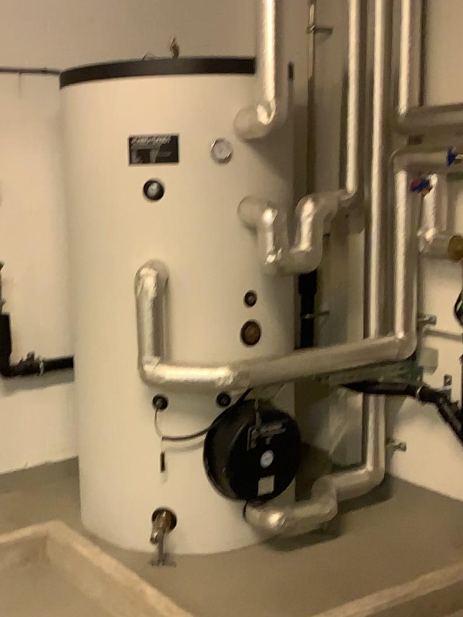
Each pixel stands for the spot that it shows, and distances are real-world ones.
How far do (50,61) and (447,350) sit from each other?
7.35ft

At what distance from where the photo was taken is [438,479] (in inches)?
161

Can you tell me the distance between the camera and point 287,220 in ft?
12.0

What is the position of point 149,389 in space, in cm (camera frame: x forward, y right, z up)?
(362, -33, -32)

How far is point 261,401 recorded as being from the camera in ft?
12.7

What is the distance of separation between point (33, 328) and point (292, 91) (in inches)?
67.8

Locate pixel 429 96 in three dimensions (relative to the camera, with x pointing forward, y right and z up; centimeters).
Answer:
(392, 83, 89)

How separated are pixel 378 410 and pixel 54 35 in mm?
2296

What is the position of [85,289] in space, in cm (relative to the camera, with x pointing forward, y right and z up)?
(376, -61, 8)

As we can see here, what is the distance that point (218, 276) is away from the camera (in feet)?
11.8

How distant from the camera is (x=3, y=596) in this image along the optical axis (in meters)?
3.35

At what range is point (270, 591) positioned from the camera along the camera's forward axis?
11.1 ft

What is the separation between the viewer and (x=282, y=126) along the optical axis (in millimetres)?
4563

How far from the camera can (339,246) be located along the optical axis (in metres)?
4.24

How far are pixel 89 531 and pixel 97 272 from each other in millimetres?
1122

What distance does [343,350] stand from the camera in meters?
3.74
